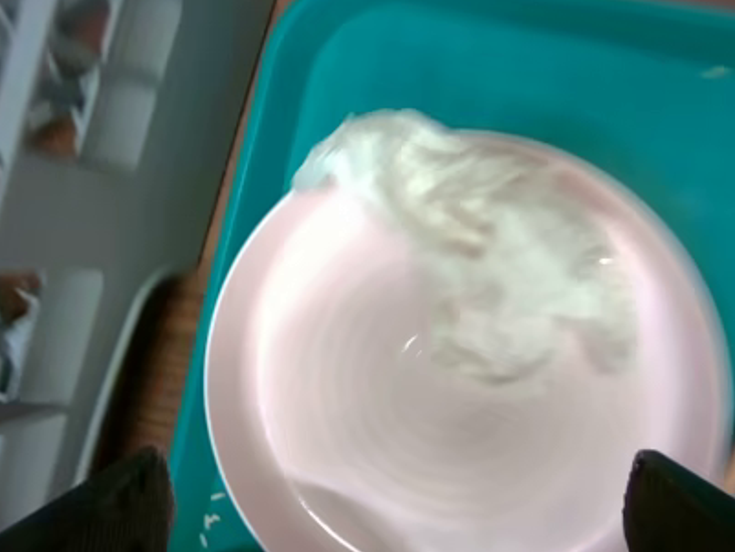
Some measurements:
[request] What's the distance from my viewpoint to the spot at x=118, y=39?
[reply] 18.6 cm
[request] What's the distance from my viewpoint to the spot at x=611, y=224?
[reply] 20.2 cm
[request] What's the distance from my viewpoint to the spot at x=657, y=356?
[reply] 20.1 cm
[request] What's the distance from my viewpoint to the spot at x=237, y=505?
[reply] 24.2 cm
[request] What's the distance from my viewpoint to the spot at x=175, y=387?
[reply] 26.2 cm
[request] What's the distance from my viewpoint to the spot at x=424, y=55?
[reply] 23.1 cm
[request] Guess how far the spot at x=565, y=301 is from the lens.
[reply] 21.9 cm
